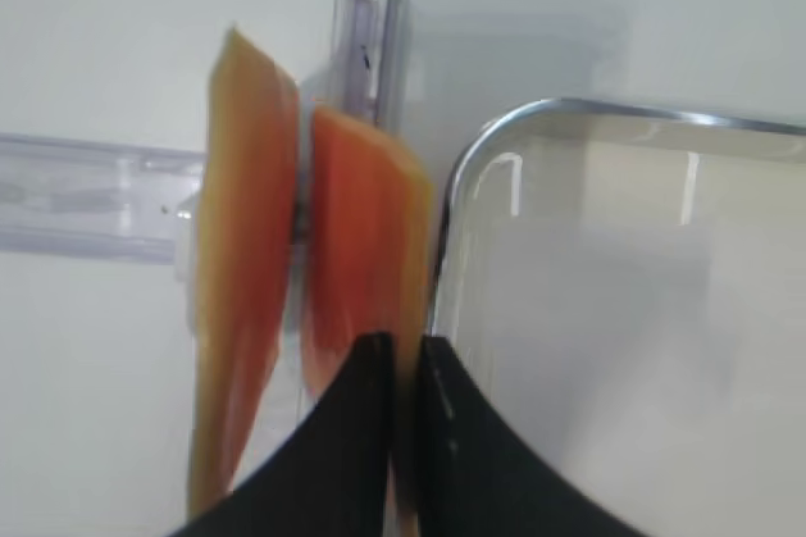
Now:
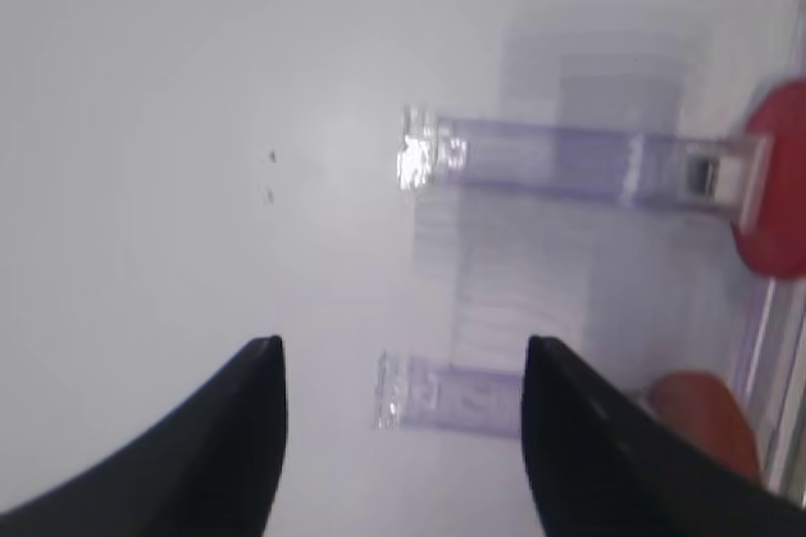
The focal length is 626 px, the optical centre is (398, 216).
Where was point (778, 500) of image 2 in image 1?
on the gripper
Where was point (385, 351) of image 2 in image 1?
out of view
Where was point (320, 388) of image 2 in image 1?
out of view
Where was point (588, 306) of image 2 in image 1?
out of view
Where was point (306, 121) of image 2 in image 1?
out of view
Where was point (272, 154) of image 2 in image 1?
out of view
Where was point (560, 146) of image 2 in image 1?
out of view
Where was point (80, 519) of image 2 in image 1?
on the gripper
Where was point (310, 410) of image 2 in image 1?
out of view
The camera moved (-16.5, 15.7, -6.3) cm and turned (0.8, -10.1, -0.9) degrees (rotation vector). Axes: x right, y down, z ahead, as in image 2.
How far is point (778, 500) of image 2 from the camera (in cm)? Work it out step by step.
Same point in image 1: it moves with the camera, so can't triangulate
Depth by eye ≈ 6.6 cm
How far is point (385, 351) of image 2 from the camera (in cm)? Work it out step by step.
Same point in image 1: out of view, so can't triangulate
Depth by eye ≈ 31.1 cm
